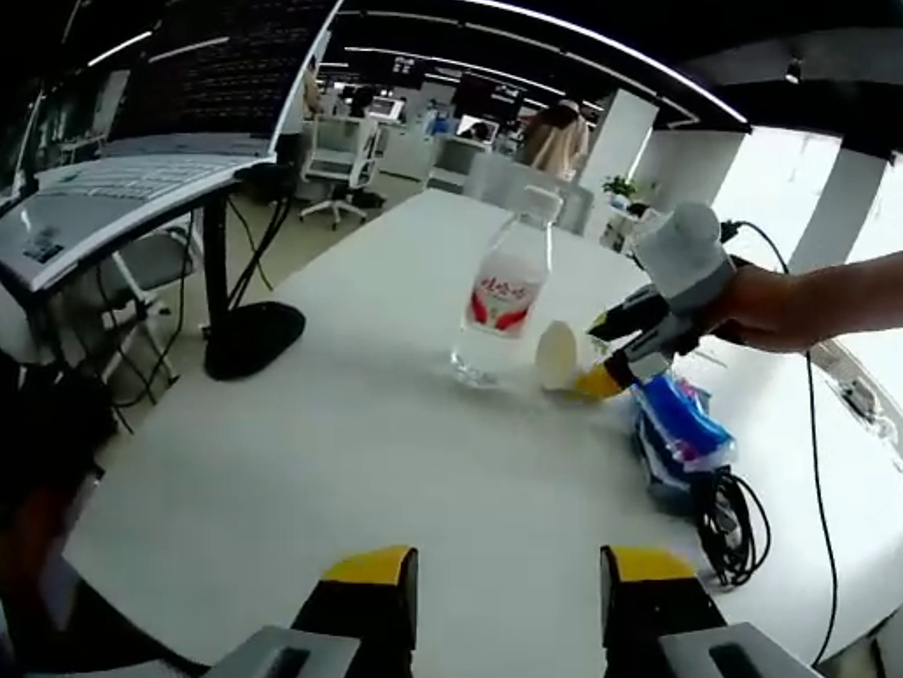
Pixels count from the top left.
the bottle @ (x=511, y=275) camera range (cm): 26.4
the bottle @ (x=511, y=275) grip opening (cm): 4.9
